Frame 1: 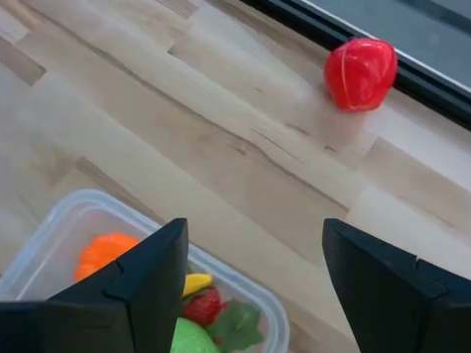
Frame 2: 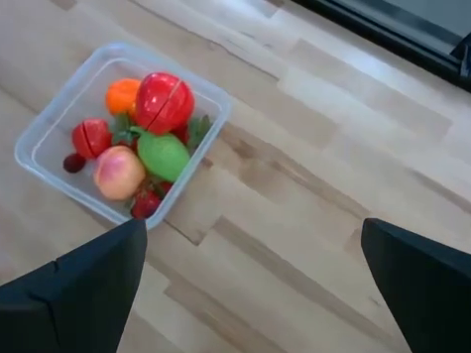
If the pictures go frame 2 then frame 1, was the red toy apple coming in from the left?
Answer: Yes
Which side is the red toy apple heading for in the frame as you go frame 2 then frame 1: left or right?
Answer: Right
